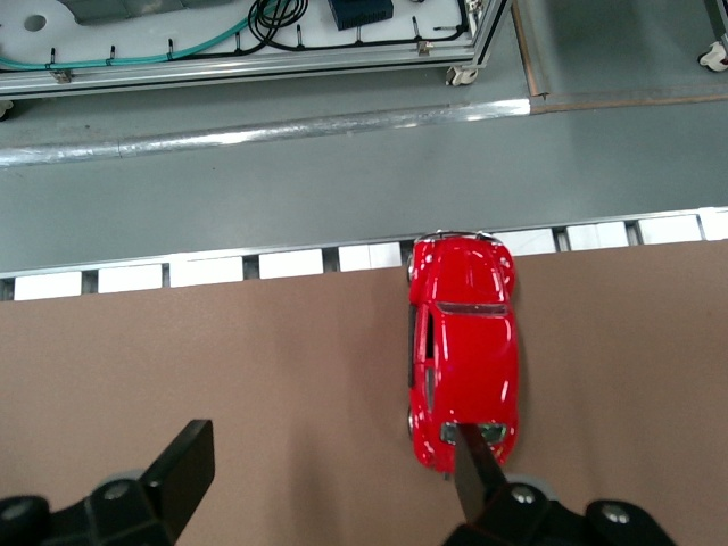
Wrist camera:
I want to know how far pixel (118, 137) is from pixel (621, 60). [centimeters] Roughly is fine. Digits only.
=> 126
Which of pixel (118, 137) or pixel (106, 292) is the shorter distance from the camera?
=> pixel (106, 292)
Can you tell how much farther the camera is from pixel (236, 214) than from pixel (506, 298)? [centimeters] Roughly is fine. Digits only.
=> 81
